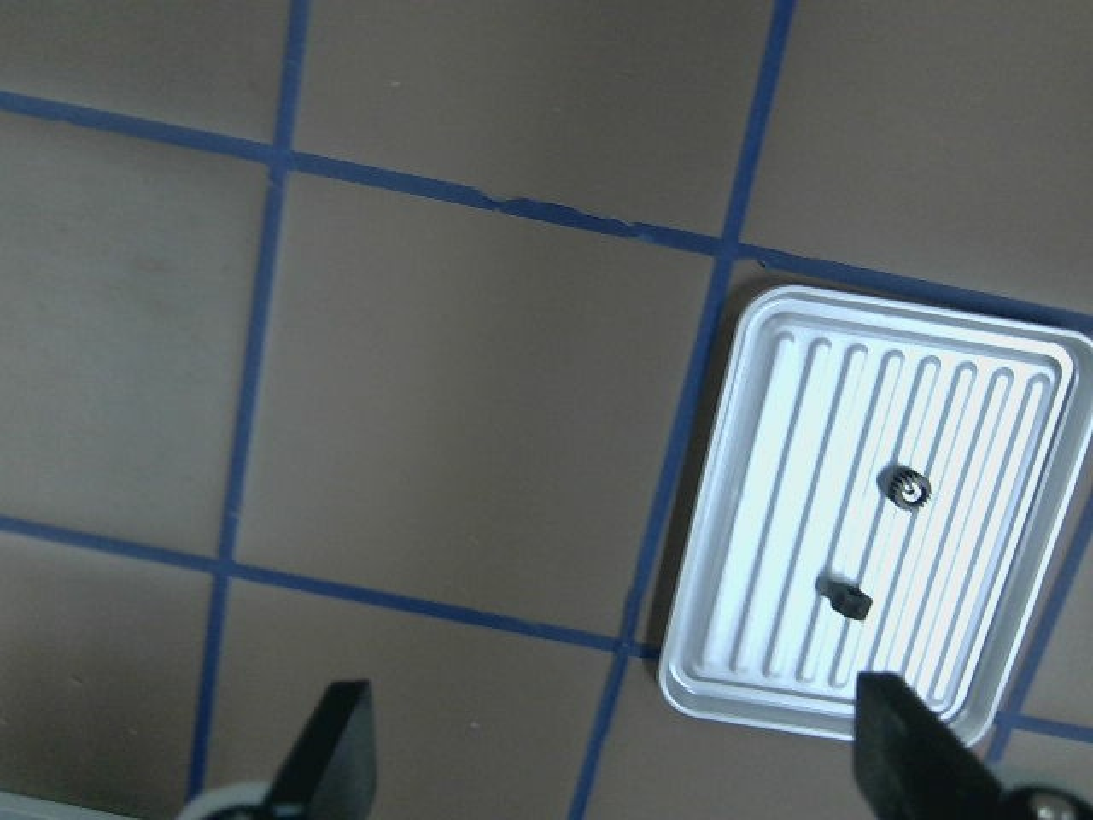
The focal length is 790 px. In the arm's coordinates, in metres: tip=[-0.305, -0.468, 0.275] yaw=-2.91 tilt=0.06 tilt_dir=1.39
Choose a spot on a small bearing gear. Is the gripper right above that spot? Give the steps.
Small bearing gear: pixel (909, 487)
Where the gripper would land: (584, 426)
Offset right in the image: about 0.178 m
Offset up in the image: about -0.036 m
Image right, in the arm's axes = (cos(yaw), sin(yaw)) = (cos(-2.91), sin(-2.91)) = (-0.973, -0.230)
Image up, in the arm's axes = (-sin(yaw), cos(yaw)) = (0.230, -0.973)
Move = offset right * image right + offset up * image up = 0.178 * (-0.973, -0.230) + (-0.036) * (0.230, -0.973) = (-0.181, -0.006) m
New position = tip + move = (-0.305, -0.468) + (-0.181, -0.006) = (-0.486, -0.474) m
Length of the move = sqrt((-0.181)^2 + (-0.006)^2) = 0.181 m
Lined up (within 0.02 m)? 0.181 >= 0.02, so no
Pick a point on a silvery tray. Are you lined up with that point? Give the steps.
Silvery tray: pixel (752, 566)
Where the gripper would land: (584, 426)
Offset right in the image: about 0.095 m
Offset up in the image: about -0.085 m
Image right, in the arm's axes = (cos(yaw), sin(yaw)) = (cos(-2.91), sin(-2.91)) = (-0.973, -0.230)
Image up, in the arm's axes = (-sin(yaw), cos(yaw)) = (0.230, -0.973)
Move = offset right * image right + offset up * image up = 0.095 * (-0.973, -0.230) + (-0.085) * (0.230, -0.973) = (-0.112, 0.061) m
New position = tip + move = (-0.305, -0.468) + (-0.112, 0.061) = (-0.417, -0.407) m
Length of the move = sqrt((-0.112)^2 + 0.061^2) = 0.128 m
Lined up (within 0.02 m)? 0.128 >= 0.02, so no
